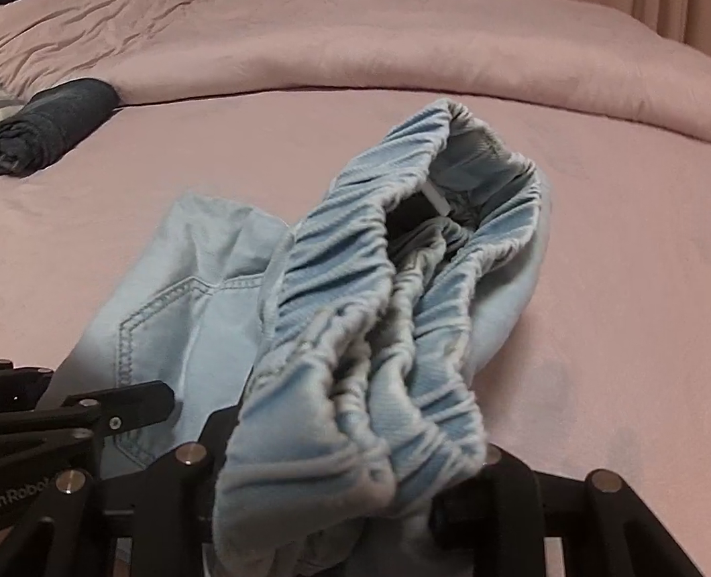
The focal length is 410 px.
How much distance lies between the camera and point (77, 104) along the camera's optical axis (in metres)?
0.48

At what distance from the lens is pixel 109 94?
546 millimetres

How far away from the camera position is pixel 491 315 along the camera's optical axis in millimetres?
107

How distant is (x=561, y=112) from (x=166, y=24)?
0.98 m

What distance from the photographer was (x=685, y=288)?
222mm

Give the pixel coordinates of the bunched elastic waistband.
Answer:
[394, 304]

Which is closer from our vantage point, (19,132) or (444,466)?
(444,466)

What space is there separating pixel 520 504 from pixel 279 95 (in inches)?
21.92

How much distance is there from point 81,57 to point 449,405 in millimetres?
1040

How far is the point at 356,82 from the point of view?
1.598ft

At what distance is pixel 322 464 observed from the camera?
0.07m

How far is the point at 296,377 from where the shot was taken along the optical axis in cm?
7.3

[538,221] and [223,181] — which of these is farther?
[223,181]

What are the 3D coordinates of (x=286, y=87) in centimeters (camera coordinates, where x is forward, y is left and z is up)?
(52.2, 9.2, 27.6)

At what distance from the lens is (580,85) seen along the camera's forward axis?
40.3 cm

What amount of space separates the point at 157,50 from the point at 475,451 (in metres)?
0.74

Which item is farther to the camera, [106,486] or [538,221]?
[538,221]

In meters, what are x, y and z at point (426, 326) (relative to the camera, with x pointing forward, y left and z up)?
(0.092, -0.016, -0.008)
